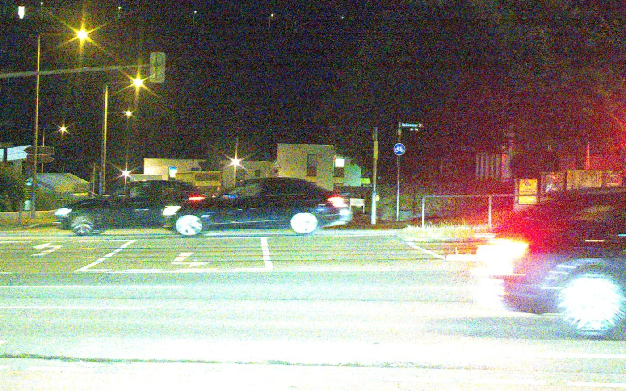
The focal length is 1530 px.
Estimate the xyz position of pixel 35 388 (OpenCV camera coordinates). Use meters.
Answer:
(-1.97, 1.37, 10.95)

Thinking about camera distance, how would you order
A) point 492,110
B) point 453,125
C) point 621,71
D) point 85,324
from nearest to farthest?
1. point 85,324
2. point 621,71
3. point 492,110
4. point 453,125

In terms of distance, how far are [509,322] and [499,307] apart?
21 centimetres

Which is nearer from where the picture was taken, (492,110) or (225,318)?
(225,318)

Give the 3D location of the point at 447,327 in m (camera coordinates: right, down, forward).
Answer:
(1.37, 1.35, 15.61)

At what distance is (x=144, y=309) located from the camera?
17178 mm

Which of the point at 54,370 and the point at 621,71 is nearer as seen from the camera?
the point at 54,370

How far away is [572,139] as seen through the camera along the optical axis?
167 ft

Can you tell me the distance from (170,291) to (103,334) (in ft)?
16.6

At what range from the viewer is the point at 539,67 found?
51.2 metres

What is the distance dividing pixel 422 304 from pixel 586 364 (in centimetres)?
539

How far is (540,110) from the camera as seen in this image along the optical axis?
5209cm

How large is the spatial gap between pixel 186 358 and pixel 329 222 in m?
23.7

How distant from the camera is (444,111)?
58.0 meters

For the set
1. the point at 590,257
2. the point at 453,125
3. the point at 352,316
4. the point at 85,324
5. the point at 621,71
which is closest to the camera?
the point at 590,257

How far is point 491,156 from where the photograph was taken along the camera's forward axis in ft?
233

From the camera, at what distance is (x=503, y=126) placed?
58342mm

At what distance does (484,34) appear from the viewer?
193 ft

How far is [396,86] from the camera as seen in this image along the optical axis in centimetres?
5908

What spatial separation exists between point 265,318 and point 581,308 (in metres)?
3.59

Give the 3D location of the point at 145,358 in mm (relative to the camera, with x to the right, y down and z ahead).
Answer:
(-1407, 1364, 12921)

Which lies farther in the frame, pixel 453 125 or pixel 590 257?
pixel 453 125

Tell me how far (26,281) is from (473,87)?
123 feet
